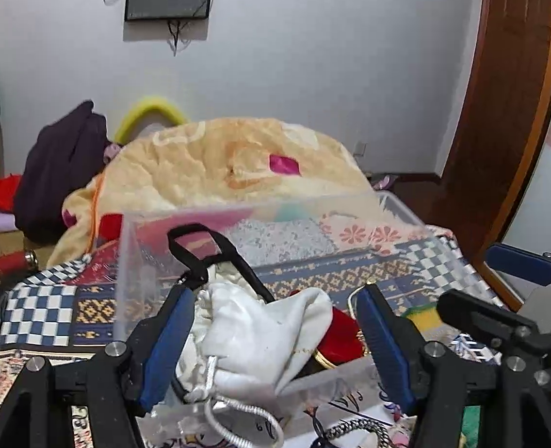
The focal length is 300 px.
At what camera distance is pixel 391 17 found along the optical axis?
1393 millimetres

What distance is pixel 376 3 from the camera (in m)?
1.320

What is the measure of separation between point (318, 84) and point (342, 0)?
52.7cm

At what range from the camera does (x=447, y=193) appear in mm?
2146

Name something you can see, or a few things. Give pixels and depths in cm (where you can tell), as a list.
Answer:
- black strap (199,240): 23.8 cm
- floor (412,211)
- white cloth bag (262,337): 13.8 cm

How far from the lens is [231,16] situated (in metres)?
1.186

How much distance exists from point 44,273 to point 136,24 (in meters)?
1.315

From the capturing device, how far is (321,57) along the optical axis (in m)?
1.450

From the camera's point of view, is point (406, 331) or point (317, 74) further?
point (317, 74)

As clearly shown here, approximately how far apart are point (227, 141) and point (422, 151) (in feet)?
6.226

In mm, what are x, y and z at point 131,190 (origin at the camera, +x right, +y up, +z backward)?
(-325, 74, -616)

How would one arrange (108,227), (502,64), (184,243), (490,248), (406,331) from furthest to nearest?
(502,64) → (108,227) → (184,243) → (490,248) → (406,331)

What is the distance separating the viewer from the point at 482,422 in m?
0.055

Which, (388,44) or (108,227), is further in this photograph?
(388,44)

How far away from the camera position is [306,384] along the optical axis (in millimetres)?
132

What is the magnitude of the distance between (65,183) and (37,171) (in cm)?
11.5

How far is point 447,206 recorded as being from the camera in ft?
6.758

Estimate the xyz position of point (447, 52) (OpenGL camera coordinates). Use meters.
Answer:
(1.258, 1.233, -1.637)
